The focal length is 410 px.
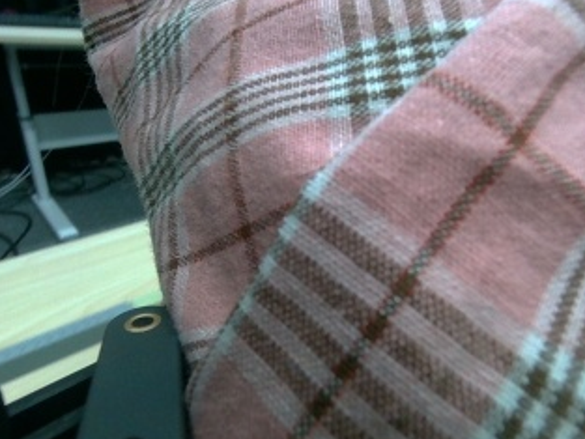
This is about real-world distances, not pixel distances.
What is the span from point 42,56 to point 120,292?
6.126 feet

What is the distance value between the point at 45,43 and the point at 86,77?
0.63 metres

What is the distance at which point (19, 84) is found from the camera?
1.64 m

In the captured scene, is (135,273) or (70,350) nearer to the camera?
(70,350)

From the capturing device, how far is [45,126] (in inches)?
71.24

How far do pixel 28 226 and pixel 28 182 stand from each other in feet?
1.38

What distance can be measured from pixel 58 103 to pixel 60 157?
370 millimetres

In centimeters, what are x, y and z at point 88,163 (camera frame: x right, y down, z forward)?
(-111.0, -30.7, 230.1)

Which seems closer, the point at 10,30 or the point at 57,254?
the point at 57,254

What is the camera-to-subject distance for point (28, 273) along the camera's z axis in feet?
1.28

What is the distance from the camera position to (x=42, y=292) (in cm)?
37.0

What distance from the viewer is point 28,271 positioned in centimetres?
39.1

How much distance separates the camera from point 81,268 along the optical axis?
40.2 centimetres

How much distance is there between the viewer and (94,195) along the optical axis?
2021 millimetres

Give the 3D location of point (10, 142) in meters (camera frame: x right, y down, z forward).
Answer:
(-1.354, -0.369, 2.044)

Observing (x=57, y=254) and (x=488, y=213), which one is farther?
(x=57, y=254)

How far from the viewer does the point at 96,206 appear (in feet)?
6.33
